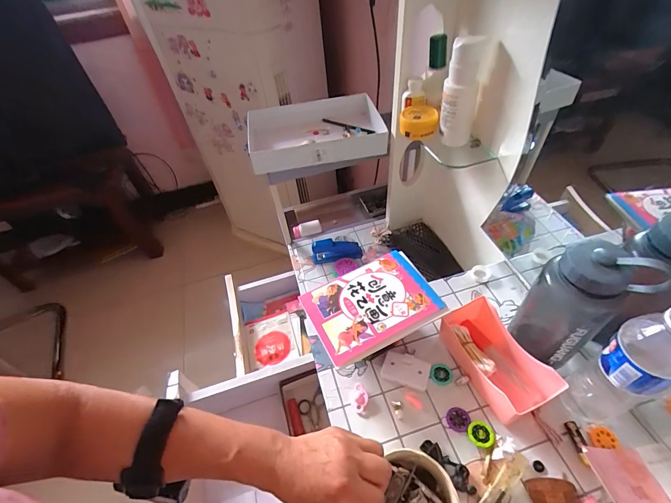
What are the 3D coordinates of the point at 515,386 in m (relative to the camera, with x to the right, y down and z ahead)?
(0.251, 0.188, 0.475)

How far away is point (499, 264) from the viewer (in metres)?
0.630

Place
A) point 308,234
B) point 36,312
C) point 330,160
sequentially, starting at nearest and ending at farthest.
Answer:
point 330,160
point 308,234
point 36,312

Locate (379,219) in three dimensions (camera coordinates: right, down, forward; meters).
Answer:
(0.129, -0.092, 0.991)

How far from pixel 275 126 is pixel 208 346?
1697 millimetres

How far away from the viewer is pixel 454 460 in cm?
42.7

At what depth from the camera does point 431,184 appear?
0.839 meters

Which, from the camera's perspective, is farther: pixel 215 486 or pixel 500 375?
pixel 215 486

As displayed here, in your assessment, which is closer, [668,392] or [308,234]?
[668,392]

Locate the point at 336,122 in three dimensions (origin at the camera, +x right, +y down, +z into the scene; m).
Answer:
(0.004, -0.343, 0.903)

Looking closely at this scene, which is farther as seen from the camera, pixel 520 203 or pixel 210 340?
pixel 210 340

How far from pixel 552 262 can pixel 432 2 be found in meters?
0.464

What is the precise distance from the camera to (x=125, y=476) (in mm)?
305

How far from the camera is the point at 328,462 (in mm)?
330

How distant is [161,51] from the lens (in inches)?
53.44

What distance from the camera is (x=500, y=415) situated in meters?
0.442

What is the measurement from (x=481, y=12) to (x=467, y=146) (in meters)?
0.201

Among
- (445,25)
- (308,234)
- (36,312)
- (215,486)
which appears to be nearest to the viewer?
(215,486)

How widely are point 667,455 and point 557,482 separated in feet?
0.480

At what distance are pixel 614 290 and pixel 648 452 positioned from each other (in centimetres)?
23.9

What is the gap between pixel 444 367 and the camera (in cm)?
51.0

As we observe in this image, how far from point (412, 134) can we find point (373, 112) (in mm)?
307

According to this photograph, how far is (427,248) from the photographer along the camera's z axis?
2.833ft
